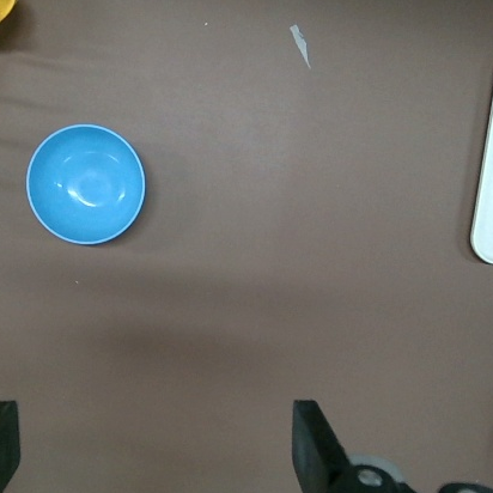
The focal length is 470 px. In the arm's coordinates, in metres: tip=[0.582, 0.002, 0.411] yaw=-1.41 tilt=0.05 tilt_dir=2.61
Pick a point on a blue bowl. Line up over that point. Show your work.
Blue bowl: at (85, 181)
Where the gripper would land: (190, 241)
Error right in the image ~ -0.124 m
Error up in the image ~ 0.078 m
Image right, in the arm's axes = (cos(yaw), sin(yaw)) = (cos(-1.41), sin(-1.41)) = (0.160, -0.987)
Image up, in the arm's axes = (-sin(yaw), cos(yaw)) = (0.987, 0.160)
Move = error right * image right + error up * image up = -0.124 * (0.160, -0.987) + 0.078 * (0.987, 0.160) = (0.057, 0.135) m
New position = tip + move = (0.582, 0.002) + (0.057, 0.135) = (0.639, 0.137) m
Distance to move = sqrt(0.057**2 + 0.135**2) = 0.147 m
Lined up to begin with (within 0.02 m)? 0.147 >= 0.02, so no
